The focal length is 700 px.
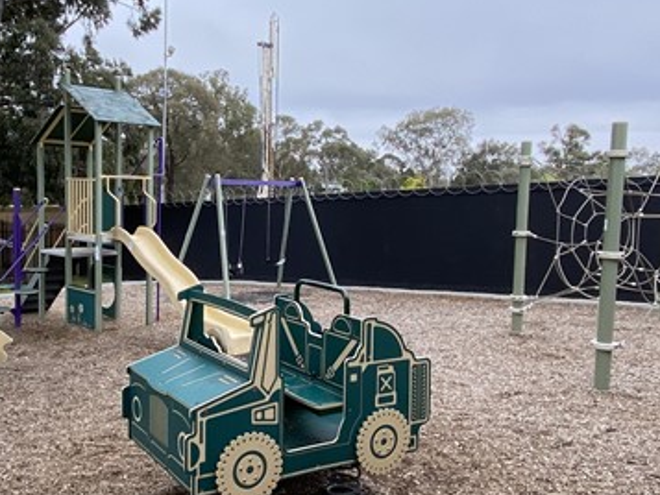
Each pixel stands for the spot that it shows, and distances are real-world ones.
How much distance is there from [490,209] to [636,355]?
4858 mm

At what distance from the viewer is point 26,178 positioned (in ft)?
55.6

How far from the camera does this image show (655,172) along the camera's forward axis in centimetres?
1009

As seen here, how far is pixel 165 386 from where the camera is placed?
9.71ft

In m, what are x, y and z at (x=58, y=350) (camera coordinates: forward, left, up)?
(7.05, 2.87, -1.08)

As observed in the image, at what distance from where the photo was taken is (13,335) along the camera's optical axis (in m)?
7.94

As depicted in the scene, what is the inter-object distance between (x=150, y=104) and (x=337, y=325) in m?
30.7

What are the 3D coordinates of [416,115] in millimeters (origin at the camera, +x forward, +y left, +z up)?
(44799, -5306, 8294)

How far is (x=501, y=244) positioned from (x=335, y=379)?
343 inches

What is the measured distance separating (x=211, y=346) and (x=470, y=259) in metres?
8.82

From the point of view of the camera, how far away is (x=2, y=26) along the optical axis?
55.0ft

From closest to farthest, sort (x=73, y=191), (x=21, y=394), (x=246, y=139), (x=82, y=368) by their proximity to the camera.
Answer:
(x=21, y=394)
(x=82, y=368)
(x=73, y=191)
(x=246, y=139)

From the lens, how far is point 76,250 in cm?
868

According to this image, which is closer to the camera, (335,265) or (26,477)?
(26,477)

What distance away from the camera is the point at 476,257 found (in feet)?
38.8

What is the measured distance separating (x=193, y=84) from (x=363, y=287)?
24255 mm

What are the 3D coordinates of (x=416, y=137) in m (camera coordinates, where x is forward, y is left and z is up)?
(44.69, -5.30, 6.89)

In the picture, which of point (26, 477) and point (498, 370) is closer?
point (26, 477)

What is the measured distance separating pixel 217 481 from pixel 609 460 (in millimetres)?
2392

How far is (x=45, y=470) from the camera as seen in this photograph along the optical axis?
3.65 metres

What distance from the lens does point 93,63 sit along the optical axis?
1826cm

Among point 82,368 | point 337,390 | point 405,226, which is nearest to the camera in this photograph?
point 337,390
